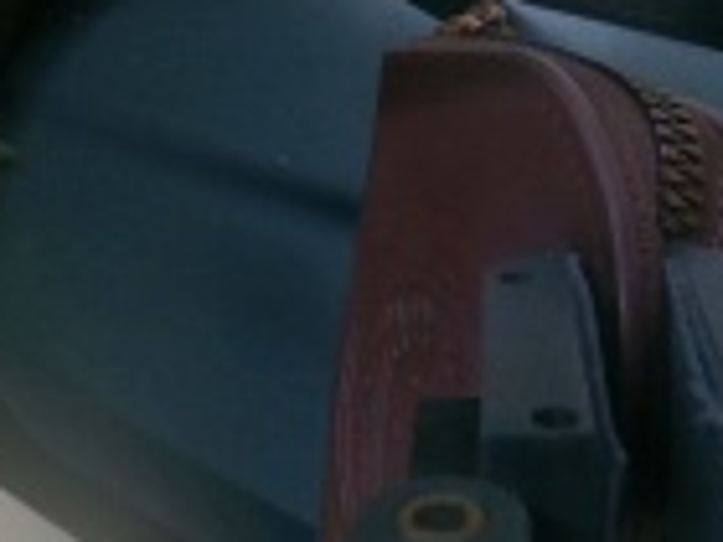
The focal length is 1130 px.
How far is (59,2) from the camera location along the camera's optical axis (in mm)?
335

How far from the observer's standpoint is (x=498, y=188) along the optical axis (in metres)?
0.12

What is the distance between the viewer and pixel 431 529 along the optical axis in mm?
72

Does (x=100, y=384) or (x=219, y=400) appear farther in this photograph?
(x=100, y=384)

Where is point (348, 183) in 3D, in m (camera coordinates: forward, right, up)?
(0.269, -0.002, 0.021)

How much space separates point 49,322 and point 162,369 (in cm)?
4.5

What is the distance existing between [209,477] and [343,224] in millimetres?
70

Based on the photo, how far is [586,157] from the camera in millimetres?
112

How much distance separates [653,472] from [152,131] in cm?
23.1

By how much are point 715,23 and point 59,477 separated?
0.637ft

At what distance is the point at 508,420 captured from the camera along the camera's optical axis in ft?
0.26

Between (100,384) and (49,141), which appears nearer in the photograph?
(100,384)

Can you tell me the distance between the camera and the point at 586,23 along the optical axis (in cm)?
23.8

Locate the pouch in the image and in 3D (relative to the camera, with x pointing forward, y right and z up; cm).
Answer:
(565, 198), at (11.3, 2.1, 0.7)

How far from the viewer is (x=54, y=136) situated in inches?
12.95

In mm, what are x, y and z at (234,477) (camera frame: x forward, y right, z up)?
(274, -29, -49)

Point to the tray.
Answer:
[126,327]

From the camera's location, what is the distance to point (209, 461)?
28.0 centimetres

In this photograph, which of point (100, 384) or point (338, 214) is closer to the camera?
point (338, 214)
